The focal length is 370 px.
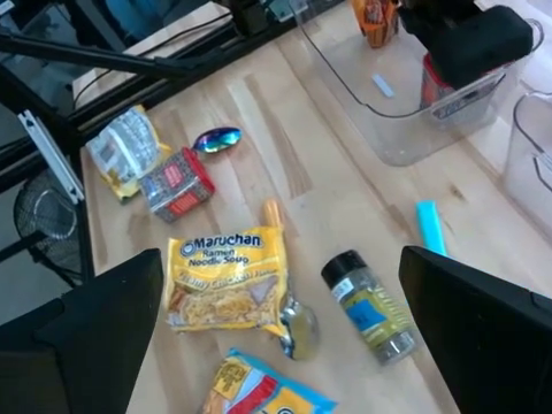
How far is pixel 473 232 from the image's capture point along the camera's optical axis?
0.39m

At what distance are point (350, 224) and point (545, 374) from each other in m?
0.36

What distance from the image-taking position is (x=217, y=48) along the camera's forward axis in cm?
59.9

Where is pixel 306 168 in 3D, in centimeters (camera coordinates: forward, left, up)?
(47.8, -3.8, 4.9)

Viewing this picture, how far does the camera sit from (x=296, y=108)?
0.53 metres

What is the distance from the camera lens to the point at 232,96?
57.3 cm

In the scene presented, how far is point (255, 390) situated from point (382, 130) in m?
0.28

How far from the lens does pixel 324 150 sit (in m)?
0.48

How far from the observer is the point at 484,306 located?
0.08 meters

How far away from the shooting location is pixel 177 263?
426mm

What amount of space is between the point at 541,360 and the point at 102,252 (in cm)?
52.7

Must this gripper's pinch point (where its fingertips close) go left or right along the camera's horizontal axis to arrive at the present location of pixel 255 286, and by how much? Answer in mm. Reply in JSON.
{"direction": "left", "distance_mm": 26}

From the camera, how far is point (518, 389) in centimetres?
7.4

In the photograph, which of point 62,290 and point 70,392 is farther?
point 62,290

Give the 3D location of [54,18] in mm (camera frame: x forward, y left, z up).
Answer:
(1408, 867, 737)

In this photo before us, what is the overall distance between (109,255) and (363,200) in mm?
344

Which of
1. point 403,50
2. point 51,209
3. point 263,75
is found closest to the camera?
point 403,50

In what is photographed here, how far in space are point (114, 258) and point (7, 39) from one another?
30.9 cm

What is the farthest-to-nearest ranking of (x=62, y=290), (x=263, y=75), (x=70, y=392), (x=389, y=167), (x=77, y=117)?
(x=62, y=290) → (x=77, y=117) → (x=263, y=75) → (x=389, y=167) → (x=70, y=392)

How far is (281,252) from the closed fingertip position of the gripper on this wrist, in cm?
30.4

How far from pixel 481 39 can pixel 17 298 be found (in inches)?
75.20

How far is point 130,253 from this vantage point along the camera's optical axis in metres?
0.49

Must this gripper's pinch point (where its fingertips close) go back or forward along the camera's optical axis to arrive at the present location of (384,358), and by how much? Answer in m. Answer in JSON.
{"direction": "forward", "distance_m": 0.216}

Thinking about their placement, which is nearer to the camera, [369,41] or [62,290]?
[369,41]

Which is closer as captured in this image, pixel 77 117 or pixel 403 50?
pixel 403 50

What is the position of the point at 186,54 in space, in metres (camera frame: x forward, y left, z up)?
(0.617, 0.149, 0.255)

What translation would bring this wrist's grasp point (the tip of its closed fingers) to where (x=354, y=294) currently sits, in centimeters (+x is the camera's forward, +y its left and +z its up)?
(24.0, -6.8, -6.3)
